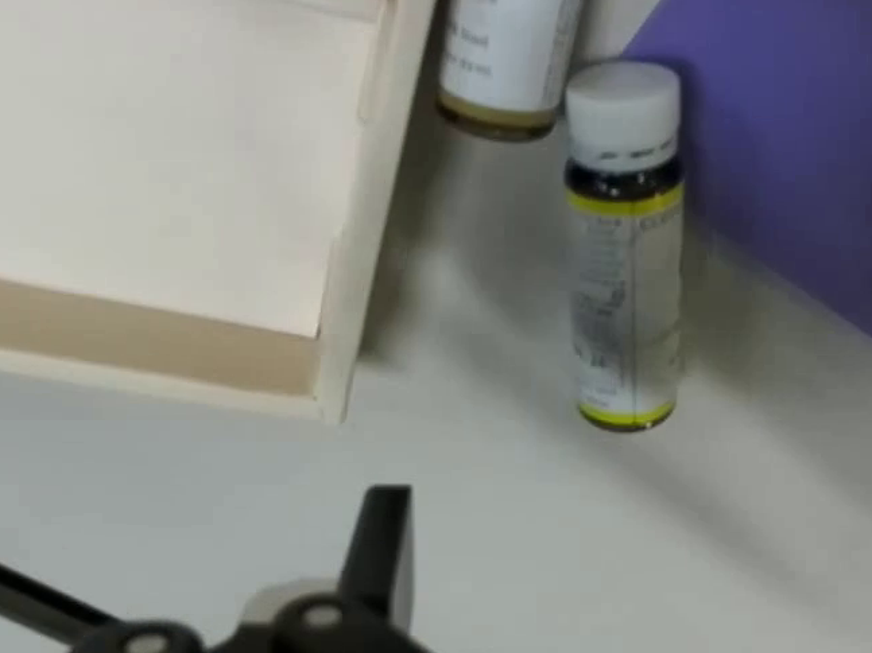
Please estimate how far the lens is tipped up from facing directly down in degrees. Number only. 32
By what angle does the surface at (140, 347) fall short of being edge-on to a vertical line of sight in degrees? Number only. 3
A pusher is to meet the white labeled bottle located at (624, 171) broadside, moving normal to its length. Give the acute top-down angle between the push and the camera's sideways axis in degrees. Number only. 6
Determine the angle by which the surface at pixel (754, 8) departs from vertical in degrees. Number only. 89
